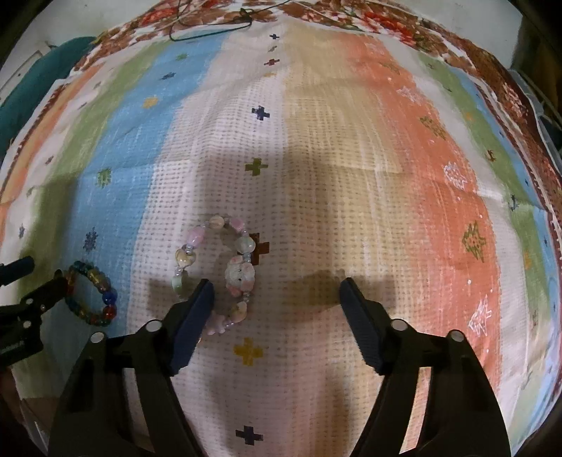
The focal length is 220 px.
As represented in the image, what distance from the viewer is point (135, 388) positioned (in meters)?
0.087

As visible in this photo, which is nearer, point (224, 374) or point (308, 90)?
point (224, 374)

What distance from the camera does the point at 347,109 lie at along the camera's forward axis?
0.173 m

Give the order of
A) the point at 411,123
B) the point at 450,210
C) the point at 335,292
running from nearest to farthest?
the point at 335,292, the point at 450,210, the point at 411,123

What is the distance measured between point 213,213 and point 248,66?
0.653ft

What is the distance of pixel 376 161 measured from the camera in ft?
0.494

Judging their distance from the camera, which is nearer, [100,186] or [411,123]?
[100,186]

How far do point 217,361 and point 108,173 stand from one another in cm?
17.8

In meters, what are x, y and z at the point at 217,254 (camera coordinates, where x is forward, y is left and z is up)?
(0.122, 0.037, -0.015)

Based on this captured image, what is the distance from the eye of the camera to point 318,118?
0.542ft

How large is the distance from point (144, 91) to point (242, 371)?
31.2 centimetres

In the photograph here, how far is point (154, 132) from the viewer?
159 mm

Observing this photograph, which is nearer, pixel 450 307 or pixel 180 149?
pixel 450 307

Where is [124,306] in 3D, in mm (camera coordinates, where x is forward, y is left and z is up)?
(108, 103, -50)

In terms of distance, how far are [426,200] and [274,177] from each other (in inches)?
4.71

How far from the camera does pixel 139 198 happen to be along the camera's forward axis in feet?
0.447

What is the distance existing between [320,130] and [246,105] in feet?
0.225

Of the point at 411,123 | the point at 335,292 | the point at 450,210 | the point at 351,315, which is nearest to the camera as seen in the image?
the point at 351,315

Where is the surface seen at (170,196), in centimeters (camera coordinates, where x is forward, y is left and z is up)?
(13.6, 7.7, 2.3)

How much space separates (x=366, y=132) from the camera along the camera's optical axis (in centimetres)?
16.3

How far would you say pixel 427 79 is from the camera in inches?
9.42

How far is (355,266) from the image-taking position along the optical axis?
0.122 meters

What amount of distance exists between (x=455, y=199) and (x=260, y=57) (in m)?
0.277
